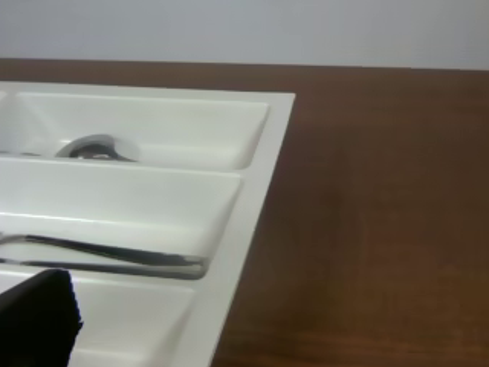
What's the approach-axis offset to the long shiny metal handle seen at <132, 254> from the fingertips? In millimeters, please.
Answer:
193
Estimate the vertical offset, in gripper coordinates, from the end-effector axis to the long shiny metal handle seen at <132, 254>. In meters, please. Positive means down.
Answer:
0.156
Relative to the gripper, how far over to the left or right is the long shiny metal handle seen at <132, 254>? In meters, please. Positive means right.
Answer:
-0.121
